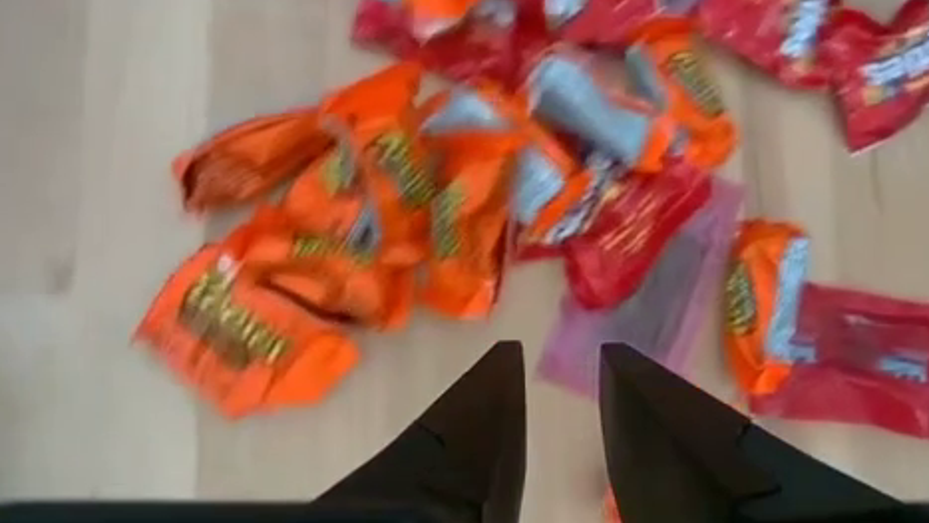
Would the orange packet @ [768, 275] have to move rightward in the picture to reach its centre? no
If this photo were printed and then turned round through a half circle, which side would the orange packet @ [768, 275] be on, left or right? left
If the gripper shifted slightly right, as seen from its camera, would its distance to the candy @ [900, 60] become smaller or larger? smaller
